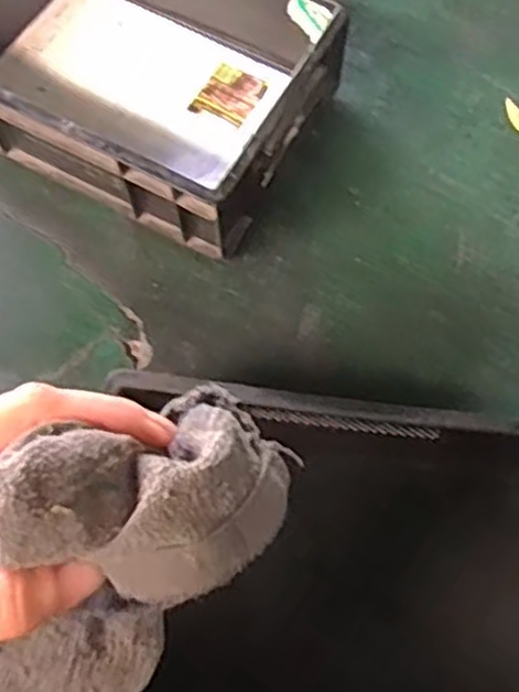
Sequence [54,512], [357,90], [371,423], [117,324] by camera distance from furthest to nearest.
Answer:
[357,90]
[117,324]
[371,423]
[54,512]

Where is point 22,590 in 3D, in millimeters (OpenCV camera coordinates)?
(-62, 64, 228)

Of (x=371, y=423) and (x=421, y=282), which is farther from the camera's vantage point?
(x=421, y=282)

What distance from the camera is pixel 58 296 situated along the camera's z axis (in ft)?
2.434

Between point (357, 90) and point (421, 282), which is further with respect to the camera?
point (357, 90)

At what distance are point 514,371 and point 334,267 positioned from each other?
189mm

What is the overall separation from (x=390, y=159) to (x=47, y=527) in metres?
0.654

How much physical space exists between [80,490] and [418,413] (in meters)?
0.386

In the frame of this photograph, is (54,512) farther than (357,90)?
No

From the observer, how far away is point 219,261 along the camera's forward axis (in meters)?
0.751

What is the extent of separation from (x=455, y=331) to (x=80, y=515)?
56.8 centimetres

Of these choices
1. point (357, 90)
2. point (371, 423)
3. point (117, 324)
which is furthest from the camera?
point (357, 90)

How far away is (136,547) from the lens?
0.229m

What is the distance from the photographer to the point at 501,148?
0.803 m

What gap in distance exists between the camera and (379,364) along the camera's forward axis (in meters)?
0.720

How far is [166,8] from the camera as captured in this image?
0.844 m

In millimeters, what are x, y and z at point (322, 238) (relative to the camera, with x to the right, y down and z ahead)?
(61, -103, 764)

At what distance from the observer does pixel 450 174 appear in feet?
2.594

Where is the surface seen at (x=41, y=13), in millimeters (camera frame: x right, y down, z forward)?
(-232, -355, 858)

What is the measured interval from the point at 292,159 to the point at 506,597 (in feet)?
1.448

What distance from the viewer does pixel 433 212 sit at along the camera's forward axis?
775 millimetres

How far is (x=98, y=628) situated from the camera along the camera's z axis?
0.256 metres

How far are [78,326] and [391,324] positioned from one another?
0.913 feet
